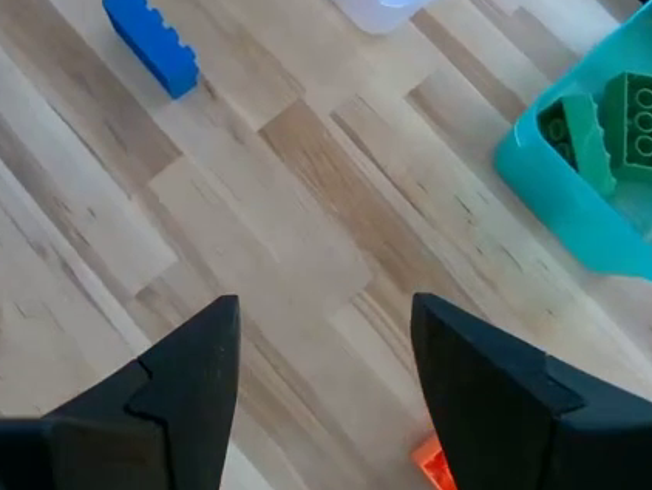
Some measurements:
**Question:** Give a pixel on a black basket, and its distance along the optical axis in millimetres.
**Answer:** I can't find the black basket in this picture.

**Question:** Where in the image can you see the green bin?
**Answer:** (x=646, y=150)

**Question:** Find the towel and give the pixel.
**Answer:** I can't see the towel here.

